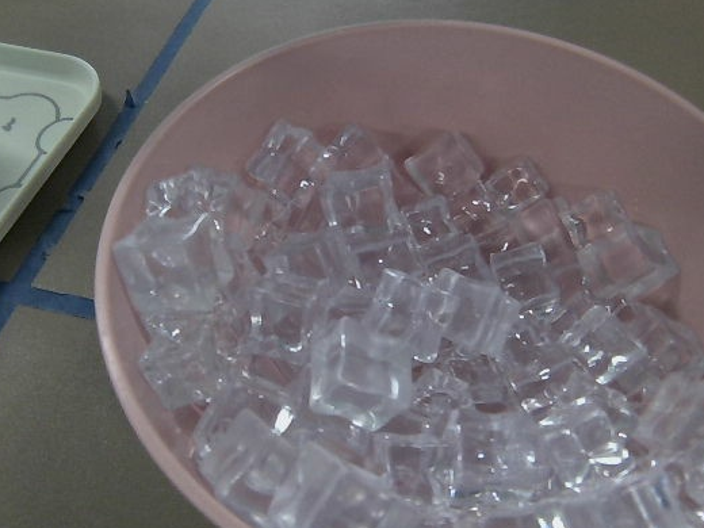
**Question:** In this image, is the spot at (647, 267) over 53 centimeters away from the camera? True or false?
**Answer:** False.

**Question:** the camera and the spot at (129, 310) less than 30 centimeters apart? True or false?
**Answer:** True.

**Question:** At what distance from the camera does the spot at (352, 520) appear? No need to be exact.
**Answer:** ~15 centimeters.

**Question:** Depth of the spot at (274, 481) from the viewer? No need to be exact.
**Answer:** ~16 centimeters.

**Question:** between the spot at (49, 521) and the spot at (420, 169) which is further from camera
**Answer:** The spot at (420, 169).

